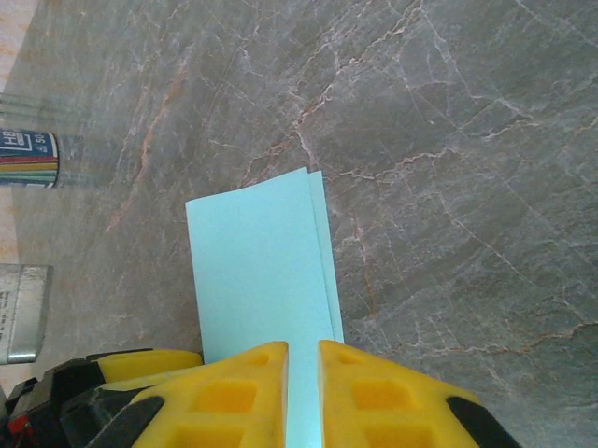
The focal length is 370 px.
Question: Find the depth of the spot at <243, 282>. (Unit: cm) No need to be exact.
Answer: 20 cm

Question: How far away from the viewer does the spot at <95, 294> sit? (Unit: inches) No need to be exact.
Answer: 14 in

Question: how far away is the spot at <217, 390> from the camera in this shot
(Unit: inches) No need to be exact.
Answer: 3 in

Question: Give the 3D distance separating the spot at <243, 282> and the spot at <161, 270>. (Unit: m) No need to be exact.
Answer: 0.09 m

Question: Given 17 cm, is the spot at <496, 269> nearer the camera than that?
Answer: Yes

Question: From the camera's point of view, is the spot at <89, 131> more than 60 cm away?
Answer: No

